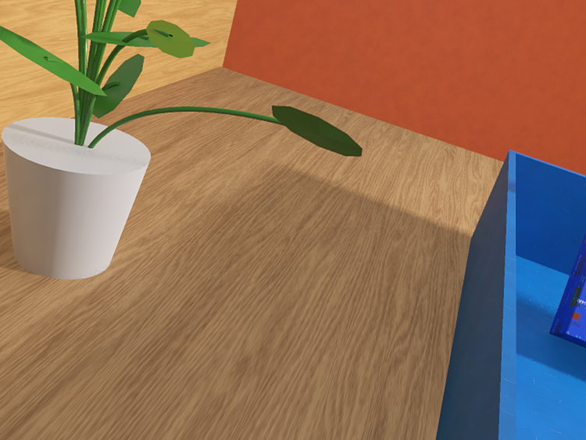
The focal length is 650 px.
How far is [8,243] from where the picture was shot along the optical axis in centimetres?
52.5

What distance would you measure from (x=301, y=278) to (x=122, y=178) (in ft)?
0.673

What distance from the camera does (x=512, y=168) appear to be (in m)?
0.688

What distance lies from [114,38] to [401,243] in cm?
41.4

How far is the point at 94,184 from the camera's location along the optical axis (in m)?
0.459

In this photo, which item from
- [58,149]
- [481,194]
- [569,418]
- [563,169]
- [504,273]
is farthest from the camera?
[481,194]

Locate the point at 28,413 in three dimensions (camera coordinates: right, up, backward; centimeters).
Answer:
(-15.3, -11.1, -37.5)

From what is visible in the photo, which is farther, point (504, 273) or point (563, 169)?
point (563, 169)

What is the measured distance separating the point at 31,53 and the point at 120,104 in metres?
0.494

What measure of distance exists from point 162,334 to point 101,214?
9.9 cm

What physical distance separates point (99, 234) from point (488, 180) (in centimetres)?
74.0

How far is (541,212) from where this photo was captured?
0.767 m

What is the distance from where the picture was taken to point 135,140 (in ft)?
1.746

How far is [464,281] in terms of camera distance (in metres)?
0.680

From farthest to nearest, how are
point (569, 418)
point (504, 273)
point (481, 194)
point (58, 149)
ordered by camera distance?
point (481, 194) → point (569, 418) → point (58, 149) → point (504, 273)

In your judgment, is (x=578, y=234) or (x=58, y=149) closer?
(x=58, y=149)

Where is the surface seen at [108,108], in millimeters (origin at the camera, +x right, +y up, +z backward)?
(-129, 78, -454)

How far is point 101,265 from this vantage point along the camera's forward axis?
51.8 centimetres

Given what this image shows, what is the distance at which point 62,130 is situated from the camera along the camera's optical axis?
50.9 cm

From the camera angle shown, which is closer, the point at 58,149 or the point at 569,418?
the point at 58,149

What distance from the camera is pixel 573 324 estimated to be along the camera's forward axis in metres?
0.573

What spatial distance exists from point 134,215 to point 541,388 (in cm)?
39.5

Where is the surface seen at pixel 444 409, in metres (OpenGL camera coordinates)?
(0.108, -0.135, -0.466)
